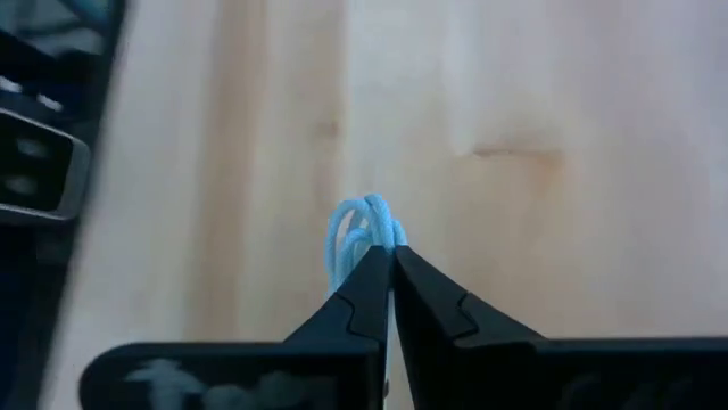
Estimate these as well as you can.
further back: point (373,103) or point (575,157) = point (373,103)
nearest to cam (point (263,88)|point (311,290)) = point (311,290)
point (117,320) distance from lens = 170 millimeters
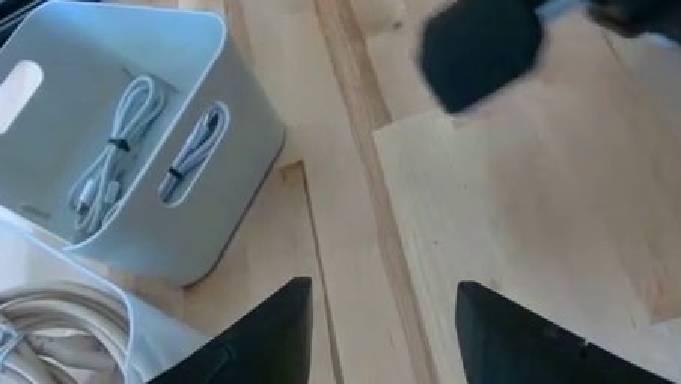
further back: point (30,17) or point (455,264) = point (30,17)
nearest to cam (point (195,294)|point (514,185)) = point (514,185)
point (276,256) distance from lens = 267 millimeters
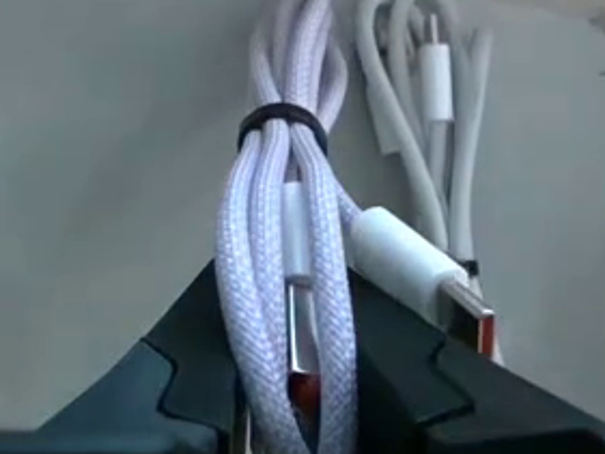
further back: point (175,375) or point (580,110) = point (580,110)
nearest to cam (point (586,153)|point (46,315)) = point (46,315)
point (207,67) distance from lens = 155 millimeters
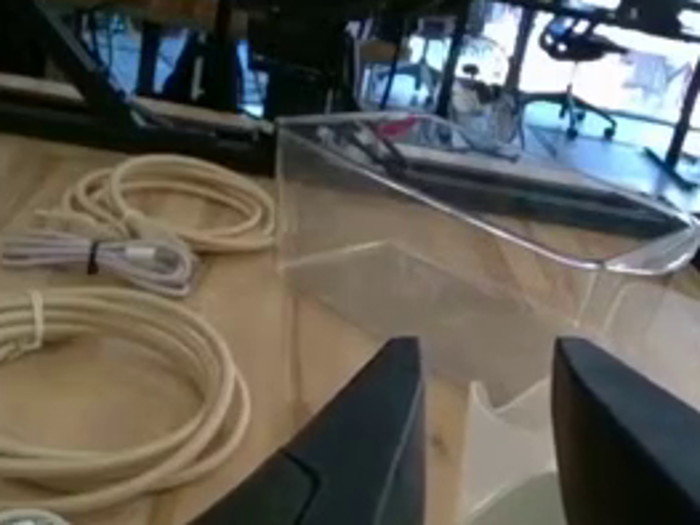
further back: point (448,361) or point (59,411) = point (448,361)
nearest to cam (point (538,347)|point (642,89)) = point (538,347)
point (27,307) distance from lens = 457 millimeters
